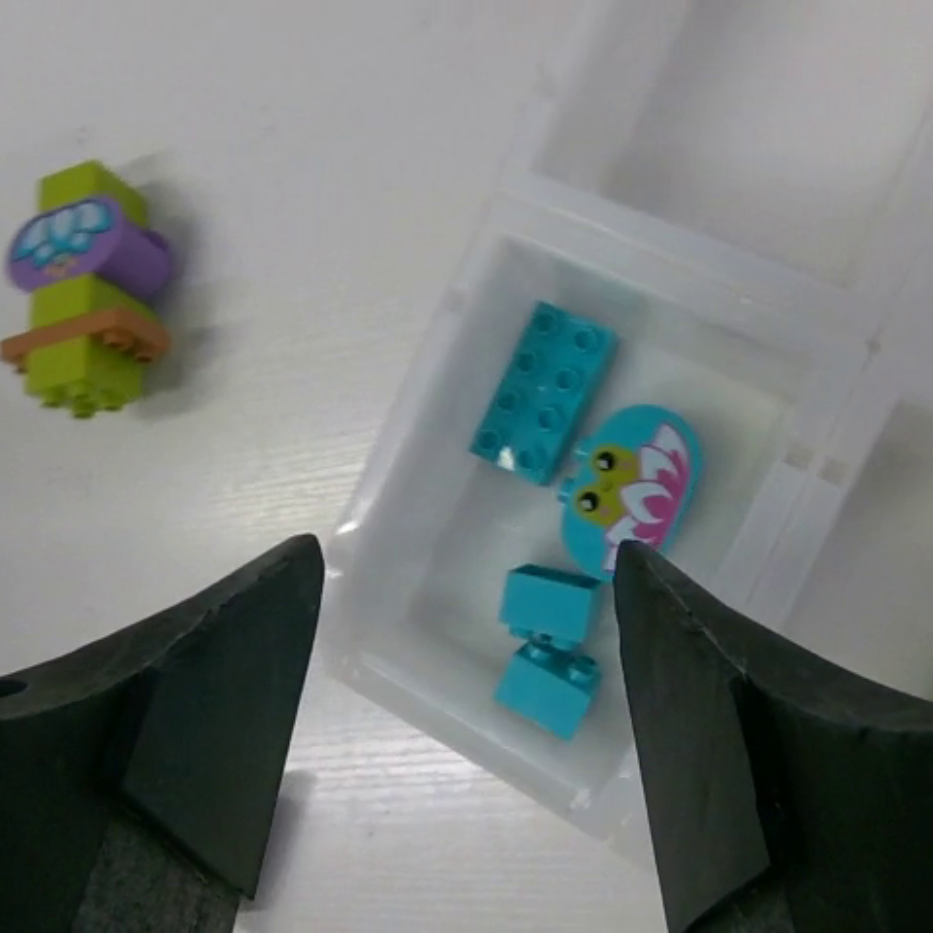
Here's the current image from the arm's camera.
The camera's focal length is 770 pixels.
**Say someone nudges the white tray @ (823, 214) straight away from the middle of the picture. Would it slide right or left?**
Right

**Which side of the lime brick @ (84, 179) is its near side to the gripper, right or left, as the camera sees it?**
Right

**Would you need to subtract from the lime brick @ (84, 179)'s x-coordinate to reach the centre's x?**
No

**If the white tray @ (823, 214) were knocked straight sideways toward the closer of the photo's left and right edges, which edge would it head for, right or left?**
Right

